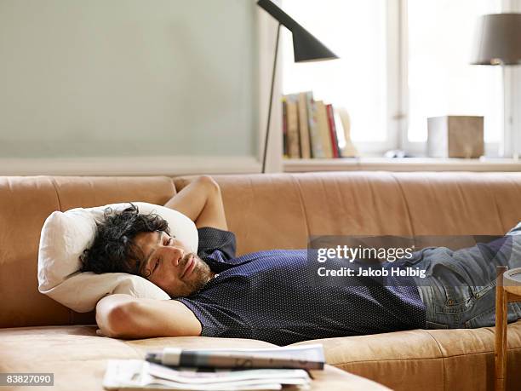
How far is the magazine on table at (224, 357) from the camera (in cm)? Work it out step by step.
Edge pixels: (147, 361), (325, 355)
Physical size ≈ 33.4 cm
Size in the image = √((325 - 147)² + (361 - 355)²) = 178 px
Focal length ≈ 740 px
Depth = focal length · physical size / size in the image = 740 · 33.4 / 178 = 138.9 cm
